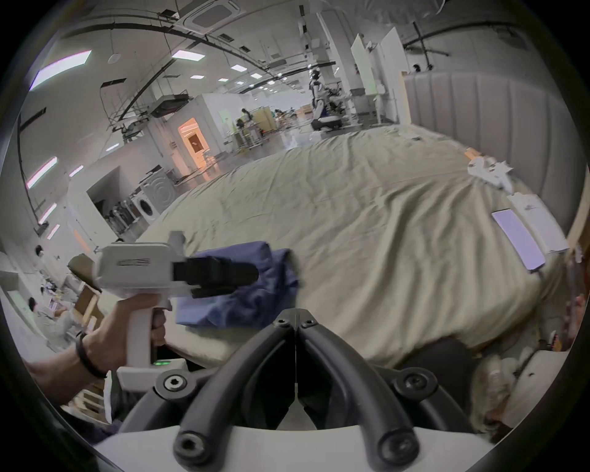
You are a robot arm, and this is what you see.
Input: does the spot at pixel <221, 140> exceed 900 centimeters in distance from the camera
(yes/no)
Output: No.
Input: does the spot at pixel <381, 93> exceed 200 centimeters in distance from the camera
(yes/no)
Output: Yes.
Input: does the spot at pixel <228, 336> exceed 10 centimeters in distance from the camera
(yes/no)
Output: Yes.
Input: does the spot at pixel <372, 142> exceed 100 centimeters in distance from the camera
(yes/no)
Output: No.
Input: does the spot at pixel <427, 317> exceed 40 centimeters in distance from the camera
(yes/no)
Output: No.
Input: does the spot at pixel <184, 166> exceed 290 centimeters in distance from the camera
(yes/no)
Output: Yes.
